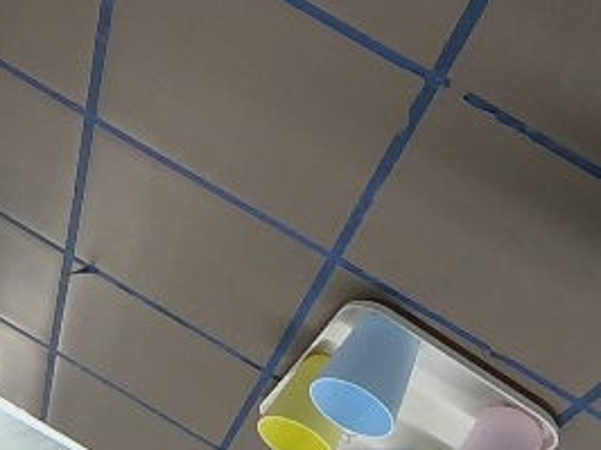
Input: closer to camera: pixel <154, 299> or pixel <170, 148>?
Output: pixel <170, 148>
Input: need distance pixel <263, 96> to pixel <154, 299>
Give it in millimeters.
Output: 368
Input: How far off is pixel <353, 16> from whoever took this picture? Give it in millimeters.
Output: 683
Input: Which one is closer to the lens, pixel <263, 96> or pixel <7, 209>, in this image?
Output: pixel <263, 96>
